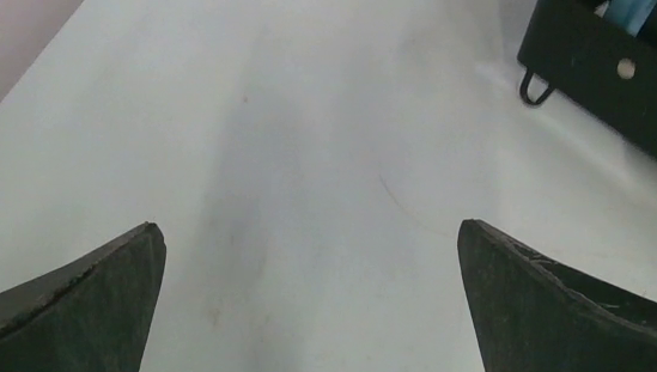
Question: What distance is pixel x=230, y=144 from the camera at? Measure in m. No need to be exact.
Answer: 0.28 m

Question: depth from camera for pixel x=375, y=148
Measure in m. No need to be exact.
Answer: 0.28 m

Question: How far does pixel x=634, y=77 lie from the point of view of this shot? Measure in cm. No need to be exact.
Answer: 23 cm

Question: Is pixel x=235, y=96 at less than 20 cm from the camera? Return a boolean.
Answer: false

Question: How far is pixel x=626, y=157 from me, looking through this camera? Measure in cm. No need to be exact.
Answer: 28 cm

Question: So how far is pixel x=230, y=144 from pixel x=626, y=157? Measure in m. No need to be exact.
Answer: 0.21 m

